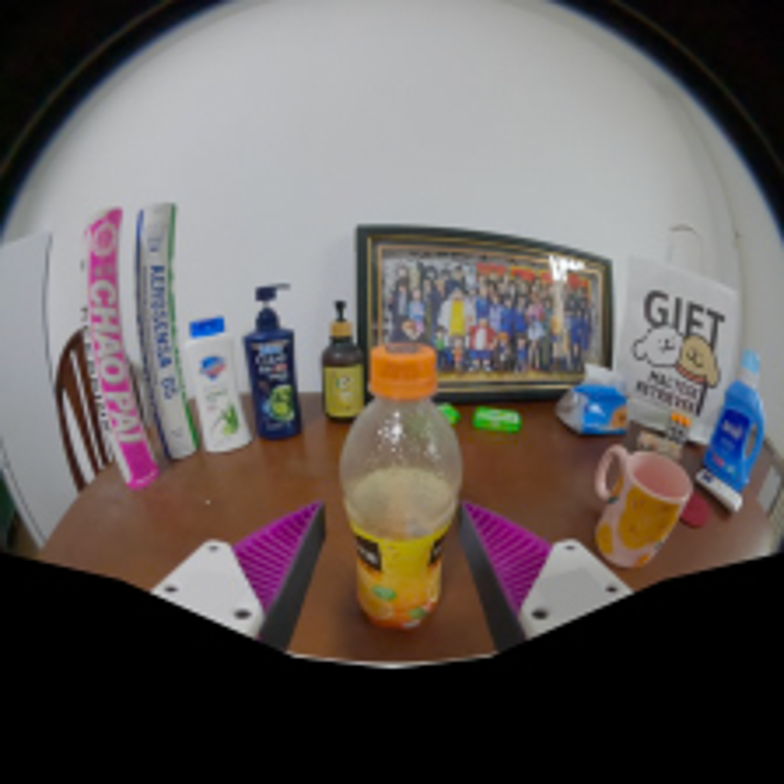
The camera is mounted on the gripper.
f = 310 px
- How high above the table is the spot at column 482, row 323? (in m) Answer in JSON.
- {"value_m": 0.163}
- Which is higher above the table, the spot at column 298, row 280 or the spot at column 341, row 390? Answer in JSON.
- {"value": "spot at column 298, row 280"}
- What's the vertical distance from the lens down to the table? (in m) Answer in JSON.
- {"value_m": 0.245}
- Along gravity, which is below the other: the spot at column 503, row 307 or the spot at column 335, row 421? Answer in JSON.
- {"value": "spot at column 335, row 421"}
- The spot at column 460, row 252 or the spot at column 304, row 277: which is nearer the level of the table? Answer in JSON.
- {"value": "spot at column 304, row 277"}
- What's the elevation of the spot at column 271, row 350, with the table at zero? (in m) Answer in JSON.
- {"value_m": 0.149}
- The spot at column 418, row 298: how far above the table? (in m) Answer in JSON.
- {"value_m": 0.208}
